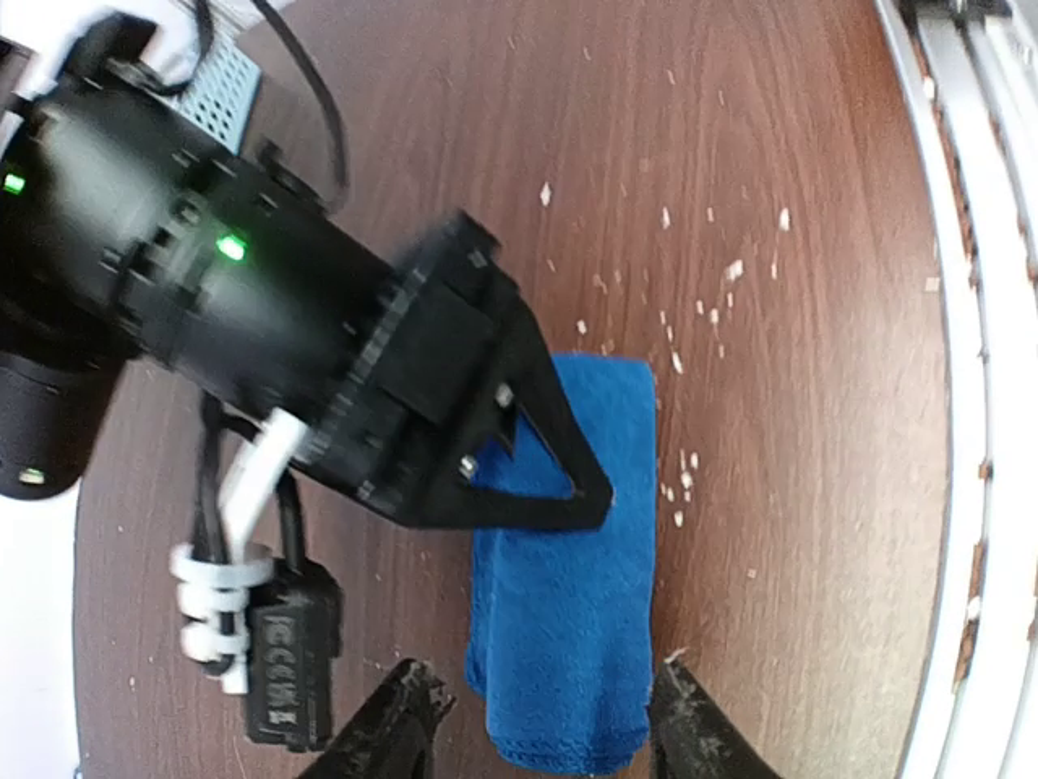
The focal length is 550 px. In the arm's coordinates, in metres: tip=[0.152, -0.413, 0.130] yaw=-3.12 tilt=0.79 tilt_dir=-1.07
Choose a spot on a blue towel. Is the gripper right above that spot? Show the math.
Blue towel: pixel (560, 641)
Going straight down, the gripper lands at: (654, 623)
Gap right in the picture ≈ -0.027 m
Gap up in the picture ≈ -0.004 m
Picture right, in the arm's axes = (cos(yaw), sin(yaw)) = (cos(-3.12), sin(-3.12)) = (-1.000, -0.022)
Picture up, in the arm's axes = (-sin(yaw), cos(yaw)) = (0.022, -1.000)
Move = gap right × picture right + gap up × picture up = -0.027 × (-1.000, -0.022) + (-0.004) × (0.022, -1.000) = (0.027, 0.005) m
Target = tip + move = (0.152, -0.413) + (0.027, 0.005) = (0.179, -0.408) m
Distance to move = √(0.027² + 0.005²) = 0.027 m
Lined up (within 0.02 m)? 0.027 ≥ 0.02, so no
